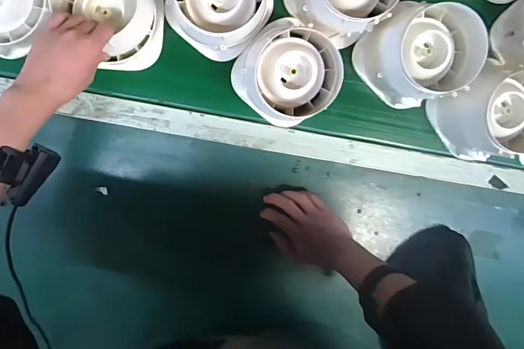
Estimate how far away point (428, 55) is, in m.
0.471
